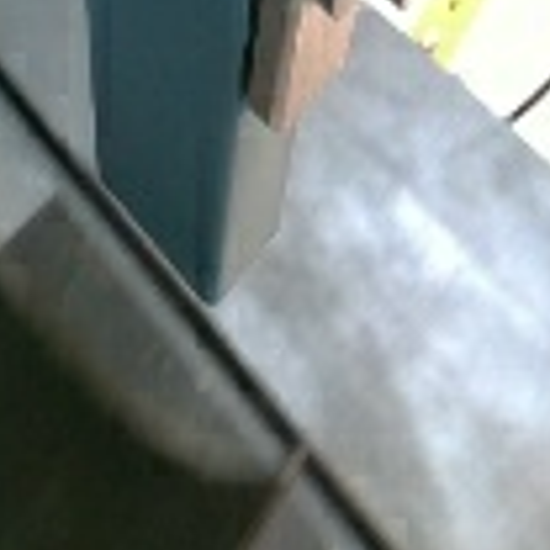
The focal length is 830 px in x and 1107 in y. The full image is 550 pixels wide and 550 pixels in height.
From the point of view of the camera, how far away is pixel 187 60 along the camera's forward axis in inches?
5.56

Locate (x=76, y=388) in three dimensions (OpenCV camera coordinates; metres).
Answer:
(-0.036, 0.015, 0.148)

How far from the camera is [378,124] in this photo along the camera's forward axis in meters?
0.455

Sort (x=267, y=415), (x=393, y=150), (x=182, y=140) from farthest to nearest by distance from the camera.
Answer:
(x=393, y=150) > (x=267, y=415) > (x=182, y=140)

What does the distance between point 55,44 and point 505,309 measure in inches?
9.95

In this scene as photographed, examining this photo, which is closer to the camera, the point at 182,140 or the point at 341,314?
the point at 182,140

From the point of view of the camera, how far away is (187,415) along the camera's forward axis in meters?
0.246

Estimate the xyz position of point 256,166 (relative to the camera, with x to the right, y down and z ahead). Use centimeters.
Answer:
(-0.4, -1.6, 15.9)

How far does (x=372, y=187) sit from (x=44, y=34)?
18.9 centimetres

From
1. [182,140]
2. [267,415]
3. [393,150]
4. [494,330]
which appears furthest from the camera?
[393,150]

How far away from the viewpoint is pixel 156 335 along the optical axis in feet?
0.835

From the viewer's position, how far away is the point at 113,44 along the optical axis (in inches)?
6.09

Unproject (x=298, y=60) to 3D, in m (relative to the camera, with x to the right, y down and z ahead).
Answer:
(0.004, -0.024, 0.126)

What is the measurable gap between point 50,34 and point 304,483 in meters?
0.228

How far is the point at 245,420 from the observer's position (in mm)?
374

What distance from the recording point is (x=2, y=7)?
45.0 cm

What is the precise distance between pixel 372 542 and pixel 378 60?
0.684 ft

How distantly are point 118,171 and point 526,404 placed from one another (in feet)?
0.871

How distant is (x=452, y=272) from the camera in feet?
1.382

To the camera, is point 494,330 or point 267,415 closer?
point 267,415

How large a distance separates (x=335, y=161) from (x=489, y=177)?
0.263 ft

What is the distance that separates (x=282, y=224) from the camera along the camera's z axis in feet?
1.358
